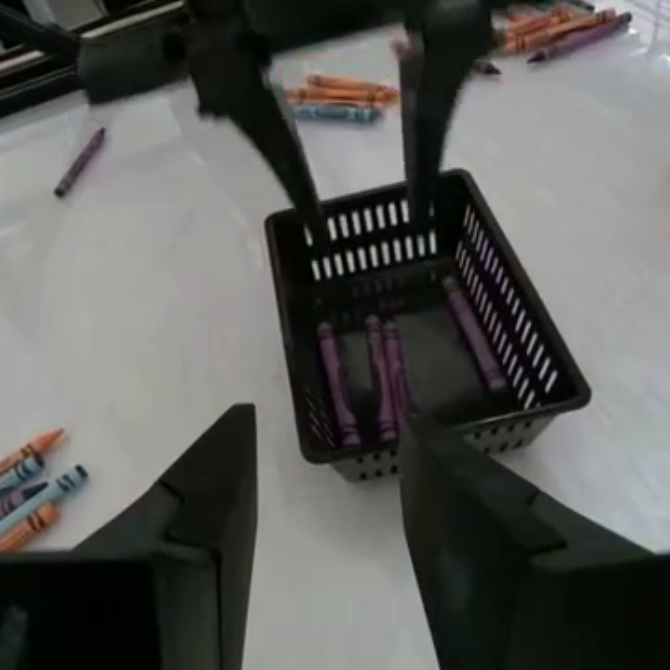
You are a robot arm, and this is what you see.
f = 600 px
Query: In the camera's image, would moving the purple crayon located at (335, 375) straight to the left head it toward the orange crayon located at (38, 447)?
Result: yes
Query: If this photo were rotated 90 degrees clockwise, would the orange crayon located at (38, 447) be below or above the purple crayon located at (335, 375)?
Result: above
